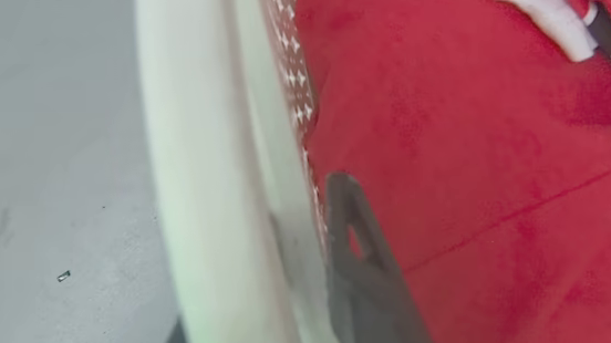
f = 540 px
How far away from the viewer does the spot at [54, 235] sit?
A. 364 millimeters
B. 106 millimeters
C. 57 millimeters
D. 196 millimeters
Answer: A
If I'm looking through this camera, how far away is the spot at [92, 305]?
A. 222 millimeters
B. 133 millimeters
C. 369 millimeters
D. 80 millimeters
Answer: C
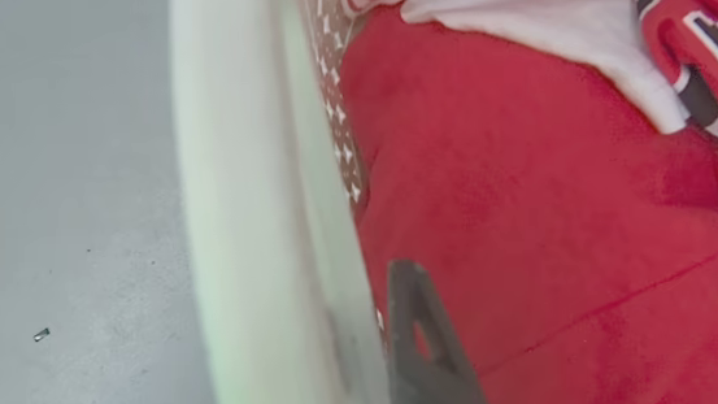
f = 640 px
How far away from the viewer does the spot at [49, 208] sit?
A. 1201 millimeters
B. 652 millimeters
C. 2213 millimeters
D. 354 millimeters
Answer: D
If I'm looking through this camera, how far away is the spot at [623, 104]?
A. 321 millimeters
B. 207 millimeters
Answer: B
